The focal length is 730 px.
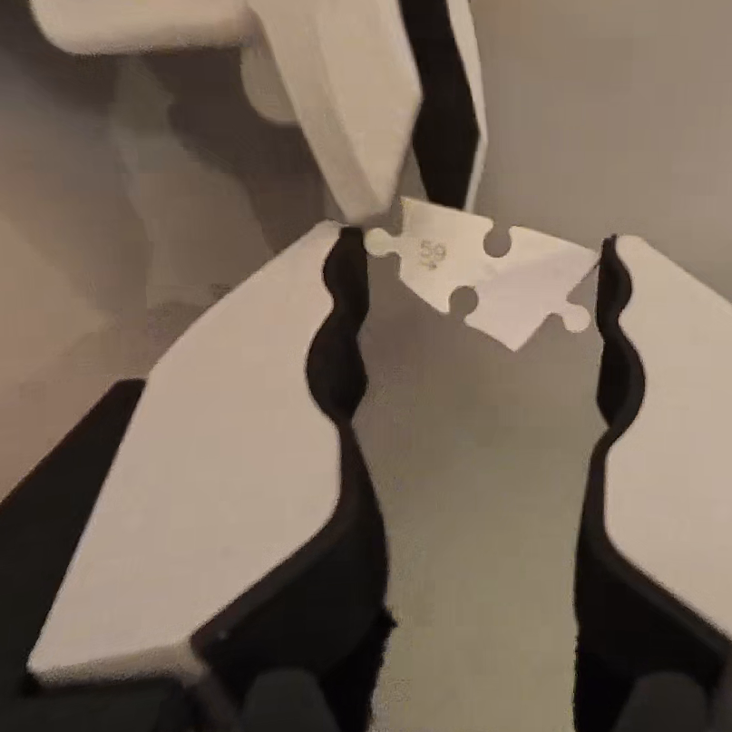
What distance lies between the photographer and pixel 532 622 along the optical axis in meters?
0.20

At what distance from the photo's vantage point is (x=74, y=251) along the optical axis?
203 mm

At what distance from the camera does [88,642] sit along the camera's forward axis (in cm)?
6.9

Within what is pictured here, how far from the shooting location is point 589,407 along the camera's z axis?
222 mm

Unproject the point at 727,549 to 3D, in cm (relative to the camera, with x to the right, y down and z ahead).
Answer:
(3.6, 1.8, 6.8)

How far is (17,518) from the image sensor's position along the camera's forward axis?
81 mm

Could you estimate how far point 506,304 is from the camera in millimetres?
138

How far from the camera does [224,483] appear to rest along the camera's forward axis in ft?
0.27

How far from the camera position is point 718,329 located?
3.69 inches

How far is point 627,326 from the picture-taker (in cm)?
9.6
